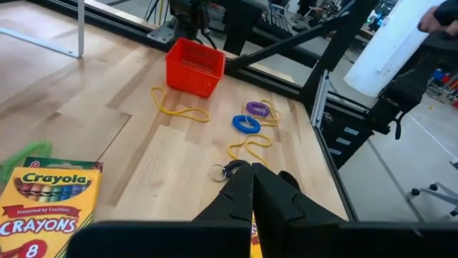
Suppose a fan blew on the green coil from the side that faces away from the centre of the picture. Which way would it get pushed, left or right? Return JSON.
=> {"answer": "right"}
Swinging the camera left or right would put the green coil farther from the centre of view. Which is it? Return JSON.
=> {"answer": "right"}
